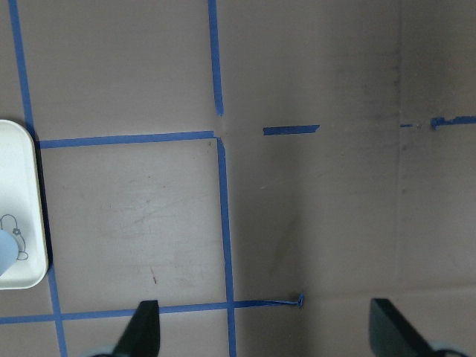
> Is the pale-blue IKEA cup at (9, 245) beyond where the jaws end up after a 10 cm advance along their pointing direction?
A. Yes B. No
A
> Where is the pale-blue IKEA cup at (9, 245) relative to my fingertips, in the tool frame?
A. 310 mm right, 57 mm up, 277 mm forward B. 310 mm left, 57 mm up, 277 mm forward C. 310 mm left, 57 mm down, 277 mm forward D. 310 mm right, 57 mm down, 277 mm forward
C
